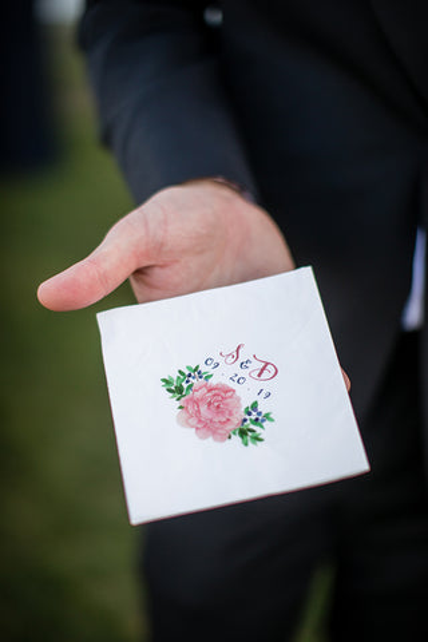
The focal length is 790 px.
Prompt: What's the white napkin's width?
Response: 125 millimeters

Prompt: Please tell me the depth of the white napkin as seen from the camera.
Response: 437 millimeters

